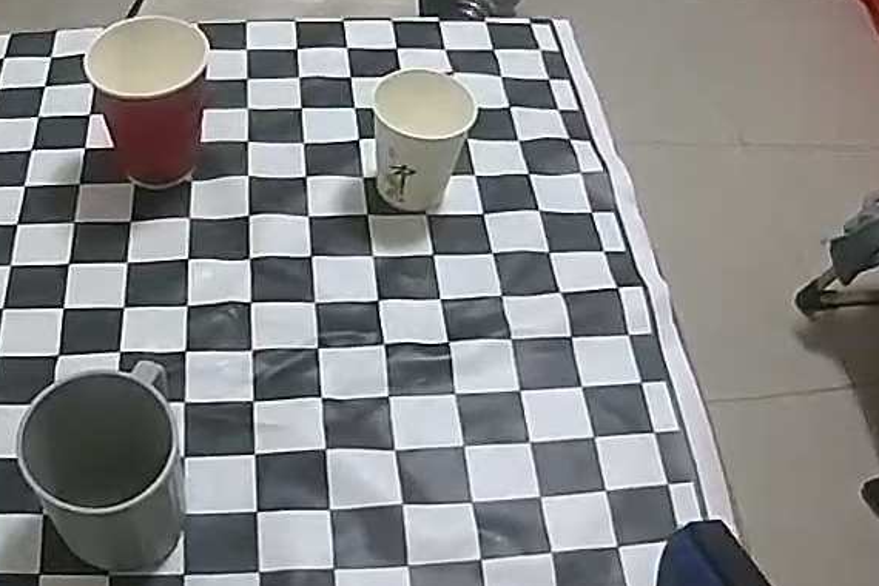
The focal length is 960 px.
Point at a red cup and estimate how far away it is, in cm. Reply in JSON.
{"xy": [151, 102], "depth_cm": 65.3}
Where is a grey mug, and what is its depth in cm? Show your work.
Pixel: (105, 469)
Edges: (26, 482), (181, 464)
Apparent span = √((181 − 26)² + (482 − 464)²) = 156 px
Physical span ≈ 8.7 cm
Distance = focal length × physical span / apparent span = 960 × 8.7 / 156 = 53.5 cm
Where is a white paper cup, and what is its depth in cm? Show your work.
Pixel: (421, 141)
Edges: (423, 68), (423, 213)
Apparent span = 213 − 68 = 145 px
Physical span ≈ 10.9 cm
Distance = focal length × physical span / apparent span = 960 × 10.9 / 145 = 72.2 cm
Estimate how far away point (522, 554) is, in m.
0.56
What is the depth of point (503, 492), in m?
0.59
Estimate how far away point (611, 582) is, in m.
0.55
